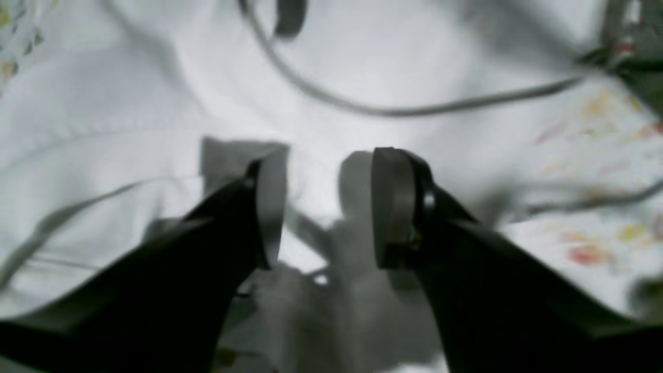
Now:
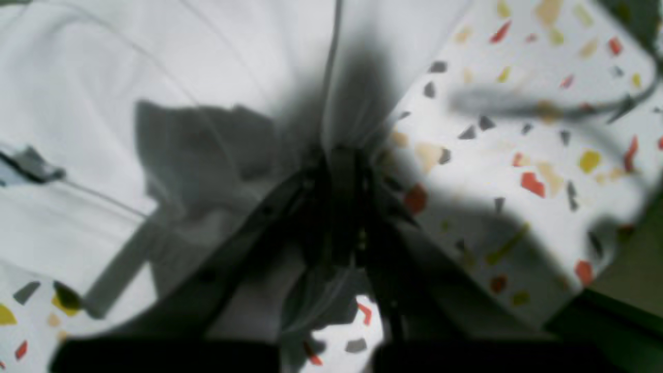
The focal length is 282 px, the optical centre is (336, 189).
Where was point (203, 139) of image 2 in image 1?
[318, 243]
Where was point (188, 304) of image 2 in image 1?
on the gripper
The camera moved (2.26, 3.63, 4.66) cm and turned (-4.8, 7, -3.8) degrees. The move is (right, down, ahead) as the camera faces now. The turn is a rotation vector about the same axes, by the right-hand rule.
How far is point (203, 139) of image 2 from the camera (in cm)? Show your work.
Match in image 1: (318, 243)
Lens distortion: small
Without the rotation = (318, 243) rotated by (4.8, -7, 3.8) degrees = (281, 217)
Shift in x = 281 - 203 = 78 px
Pixels from centre = 281 - 336 = -55 px
Depth = (focal length · move right - pixels from centre · move ahead) / shift = (282 · 2.26 - (-55) · 4.66) / 78 = (637.32 - (-256.3)) / 78 = 893.62 / 78 = 11.5 cm
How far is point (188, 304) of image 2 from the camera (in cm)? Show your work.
Match in image 1: it moves with the camera, so can't triangulate
Estimated depth ≈ 5.4 cm
